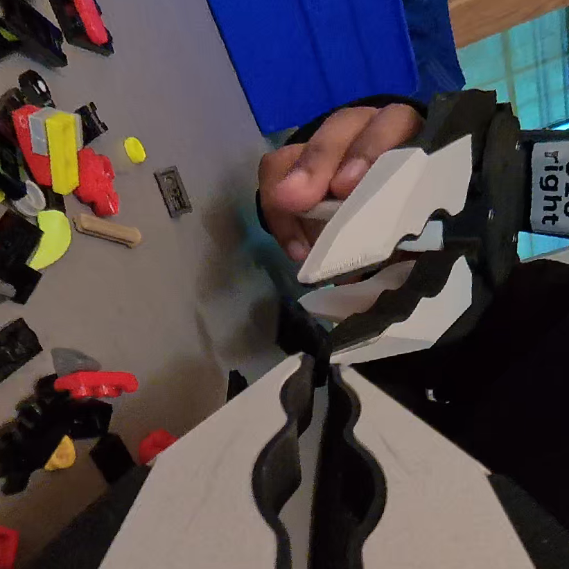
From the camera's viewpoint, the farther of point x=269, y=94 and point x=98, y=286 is point x=269, y=94.
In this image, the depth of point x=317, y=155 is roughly 0.228 meters.
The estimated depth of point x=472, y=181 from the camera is 0.231 meters.
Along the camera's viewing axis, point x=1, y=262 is 0.125 meters out.
